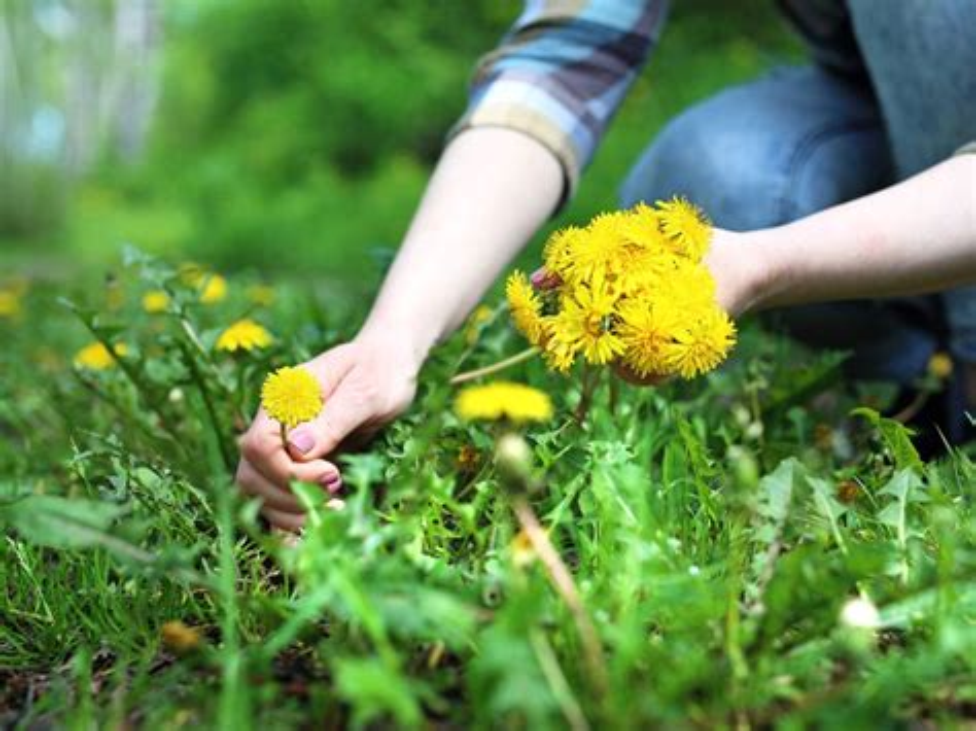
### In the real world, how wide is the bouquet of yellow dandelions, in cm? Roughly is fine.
12 centimeters

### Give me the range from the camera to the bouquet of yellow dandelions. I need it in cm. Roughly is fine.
116 centimeters

